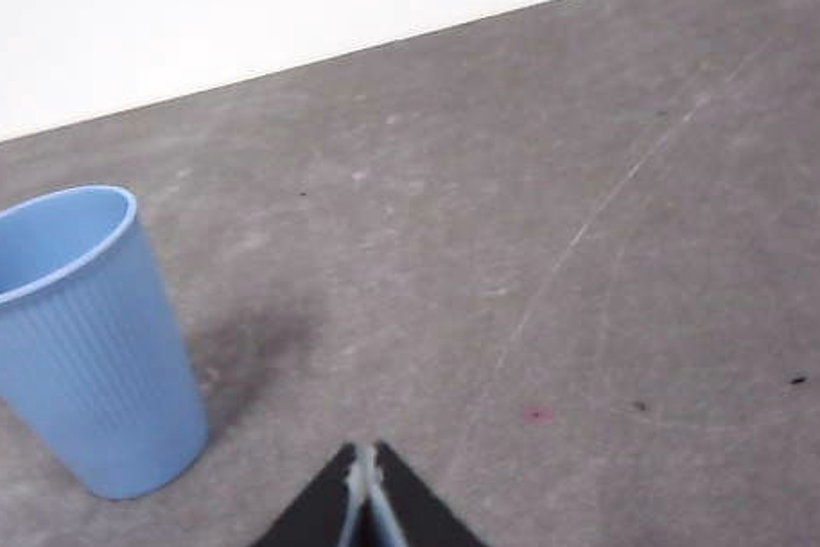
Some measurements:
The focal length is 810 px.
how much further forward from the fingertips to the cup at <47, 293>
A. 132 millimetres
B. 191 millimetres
A
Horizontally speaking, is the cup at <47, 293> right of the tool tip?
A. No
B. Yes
A
